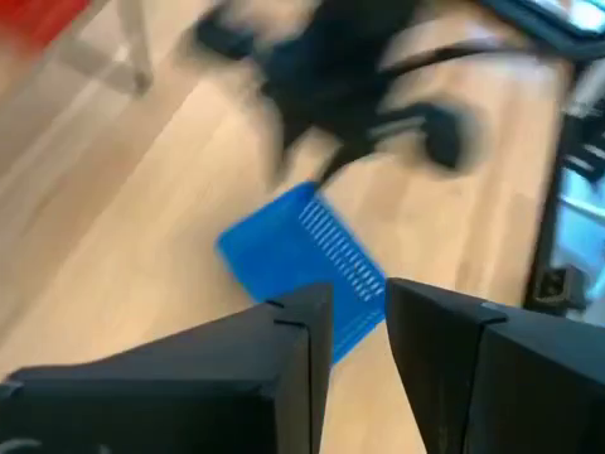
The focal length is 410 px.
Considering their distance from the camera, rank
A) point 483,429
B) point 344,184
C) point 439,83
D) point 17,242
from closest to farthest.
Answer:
point 483,429
point 17,242
point 344,184
point 439,83

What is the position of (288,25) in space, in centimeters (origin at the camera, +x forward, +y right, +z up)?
(55.9, -1.9, 27.5)

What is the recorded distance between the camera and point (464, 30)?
25.59 inches

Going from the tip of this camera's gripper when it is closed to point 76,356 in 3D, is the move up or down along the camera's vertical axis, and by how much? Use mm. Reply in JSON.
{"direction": "down", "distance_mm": 95}

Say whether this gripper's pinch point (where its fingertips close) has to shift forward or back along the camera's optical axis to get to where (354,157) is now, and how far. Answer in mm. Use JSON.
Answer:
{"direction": "forward", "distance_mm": 170}

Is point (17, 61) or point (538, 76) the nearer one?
point (17, 61)

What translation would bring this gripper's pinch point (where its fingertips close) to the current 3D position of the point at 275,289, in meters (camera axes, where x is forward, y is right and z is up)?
(0.311, -0.041, -0.044)

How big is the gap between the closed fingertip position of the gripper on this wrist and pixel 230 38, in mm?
221

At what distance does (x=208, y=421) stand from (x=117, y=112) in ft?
1.591

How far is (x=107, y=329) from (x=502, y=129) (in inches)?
22.81

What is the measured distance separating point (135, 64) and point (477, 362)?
519mm

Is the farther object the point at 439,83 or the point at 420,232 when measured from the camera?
the point at 439,83

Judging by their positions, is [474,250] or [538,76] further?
[538,76]

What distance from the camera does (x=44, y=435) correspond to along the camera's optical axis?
37 mm

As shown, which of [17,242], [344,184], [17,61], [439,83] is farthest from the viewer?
[439,83]

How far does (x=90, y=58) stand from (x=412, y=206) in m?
0.417

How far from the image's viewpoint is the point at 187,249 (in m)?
0.424

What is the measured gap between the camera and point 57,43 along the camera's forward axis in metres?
0.308

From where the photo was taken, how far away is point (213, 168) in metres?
0.462

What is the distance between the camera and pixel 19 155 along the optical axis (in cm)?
41.4

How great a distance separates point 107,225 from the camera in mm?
413

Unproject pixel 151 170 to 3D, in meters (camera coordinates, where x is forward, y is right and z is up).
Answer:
(0.443, -0.161, 0.060)

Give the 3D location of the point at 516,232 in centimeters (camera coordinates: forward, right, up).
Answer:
(54.0, 29.0, -0.8)

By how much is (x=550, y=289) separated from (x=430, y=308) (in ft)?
1.574

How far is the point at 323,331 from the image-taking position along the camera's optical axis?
90 mm

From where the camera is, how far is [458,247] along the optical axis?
1.670 feet

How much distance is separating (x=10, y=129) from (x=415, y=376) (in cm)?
48.2
